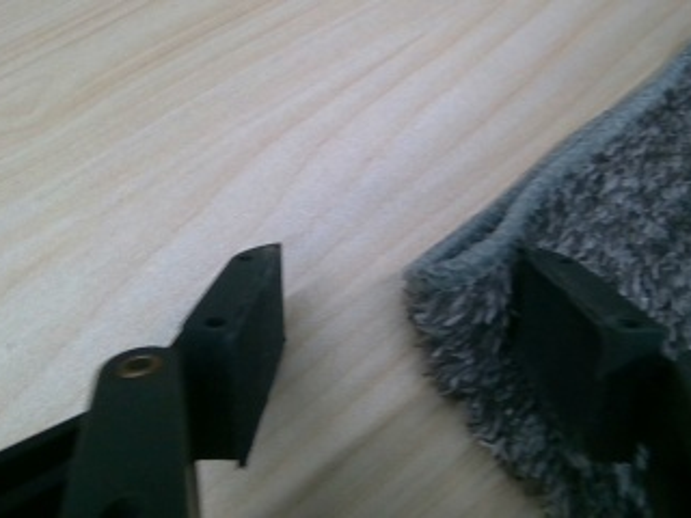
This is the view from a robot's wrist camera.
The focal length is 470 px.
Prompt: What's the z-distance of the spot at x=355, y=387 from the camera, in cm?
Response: 10.6 cm

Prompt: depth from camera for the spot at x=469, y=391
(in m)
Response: 0.090 m

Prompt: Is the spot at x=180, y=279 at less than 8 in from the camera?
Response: yes

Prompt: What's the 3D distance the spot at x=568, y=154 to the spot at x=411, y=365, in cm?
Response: 6.1 cm

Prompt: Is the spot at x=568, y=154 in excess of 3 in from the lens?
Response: yes

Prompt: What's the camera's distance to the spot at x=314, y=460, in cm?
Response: 10.1 cm

